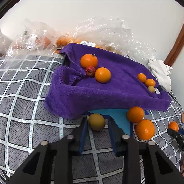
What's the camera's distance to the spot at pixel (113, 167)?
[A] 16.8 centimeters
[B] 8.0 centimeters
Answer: [B]
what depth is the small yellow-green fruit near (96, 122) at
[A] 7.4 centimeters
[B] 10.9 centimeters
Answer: [B]
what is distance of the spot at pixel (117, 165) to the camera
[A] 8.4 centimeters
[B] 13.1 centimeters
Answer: [A]
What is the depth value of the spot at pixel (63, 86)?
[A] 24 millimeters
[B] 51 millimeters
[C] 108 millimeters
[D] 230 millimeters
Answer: [C]
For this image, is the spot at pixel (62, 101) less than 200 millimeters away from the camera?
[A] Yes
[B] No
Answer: [A]
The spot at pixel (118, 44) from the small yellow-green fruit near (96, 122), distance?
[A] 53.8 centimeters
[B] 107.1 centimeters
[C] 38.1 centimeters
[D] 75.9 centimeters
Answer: [C]
